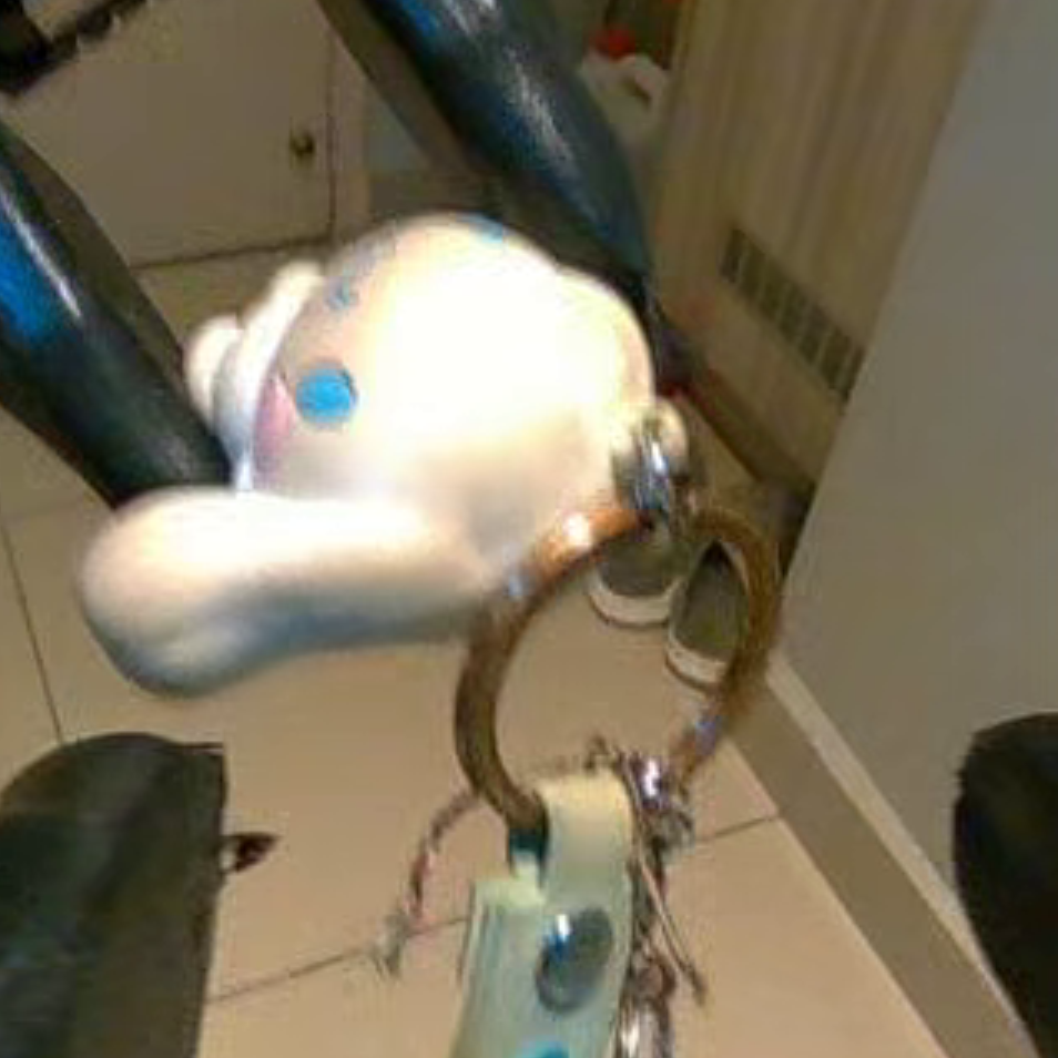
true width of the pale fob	3.1 cm
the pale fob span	5.1 cm
